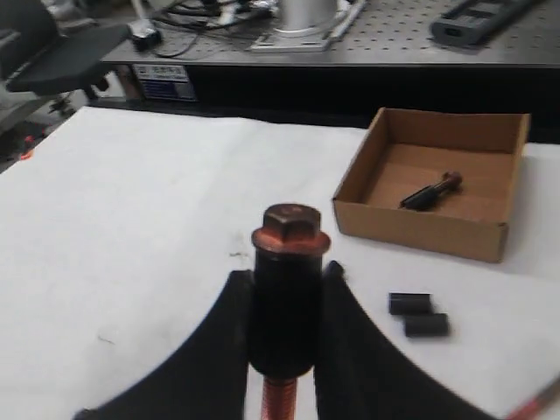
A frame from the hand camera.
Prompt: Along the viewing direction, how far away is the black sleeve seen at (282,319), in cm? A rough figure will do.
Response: 11 cm

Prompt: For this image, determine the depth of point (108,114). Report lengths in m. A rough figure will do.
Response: 0.79 m

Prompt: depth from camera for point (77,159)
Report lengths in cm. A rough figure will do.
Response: 69 cm

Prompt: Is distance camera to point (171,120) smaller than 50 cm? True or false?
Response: false

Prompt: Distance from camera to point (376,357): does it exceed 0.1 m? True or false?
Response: false

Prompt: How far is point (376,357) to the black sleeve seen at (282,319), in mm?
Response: 34 mm

